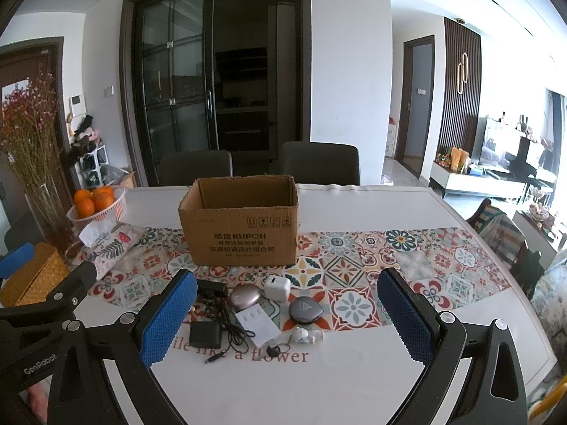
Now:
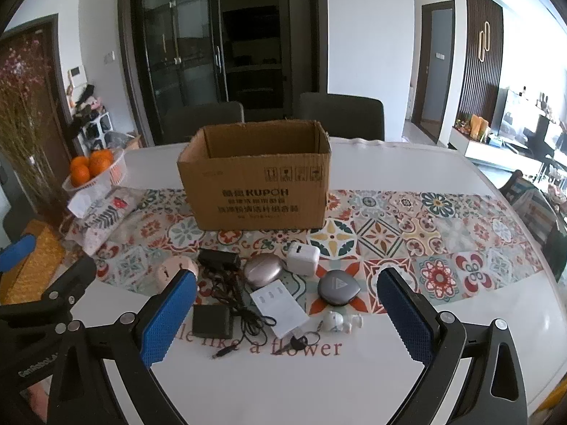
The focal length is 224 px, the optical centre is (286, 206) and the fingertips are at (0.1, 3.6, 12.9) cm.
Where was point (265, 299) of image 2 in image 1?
[247, 318]
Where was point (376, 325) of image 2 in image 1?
[337, 340]
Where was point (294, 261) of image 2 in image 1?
[270, 289]
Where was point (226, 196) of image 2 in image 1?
[217, 238]
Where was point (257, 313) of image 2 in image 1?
[241, 327]
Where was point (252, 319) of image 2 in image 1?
[237, 331]
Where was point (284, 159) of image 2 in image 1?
[261, 210]
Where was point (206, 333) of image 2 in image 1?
[200, 343]
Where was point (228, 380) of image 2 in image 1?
[217, 380]
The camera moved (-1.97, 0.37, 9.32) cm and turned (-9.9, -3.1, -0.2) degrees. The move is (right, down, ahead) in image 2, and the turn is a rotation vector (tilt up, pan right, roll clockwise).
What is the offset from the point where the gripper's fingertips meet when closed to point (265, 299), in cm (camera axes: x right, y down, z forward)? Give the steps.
In image 1: (247, 318)
Lens distortion: too large to triangulate
Estimated depth: about 28.1 cm
Right of the camera: about -2.8 cm
Down from the camera: about 12.3 cm
From the fingertips = (right, down, depth) - fingertips = (-2.8, 12.3, 28.1) - (0.1, 3.6, 12.9) = (-2.9, 8.7, 15.2) cm
Would closing now pinch that exact spot? no
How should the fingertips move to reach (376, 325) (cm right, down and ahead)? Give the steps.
In image 1: (337, 340)
Lens distortion: too large to triangulate
Estimated depth: about 25.4 cm
Right of the camera: about 12.2 cm
Down from the camera: about 16.1 cm
From the fingertips = (right, down, depth) - fingertips = (12.2, 16.1, 25.4) - (0.1, 3.6, 12.9) = (12.1, 12.5, 12.5) cm
Would closing now pinch that exact spot? no
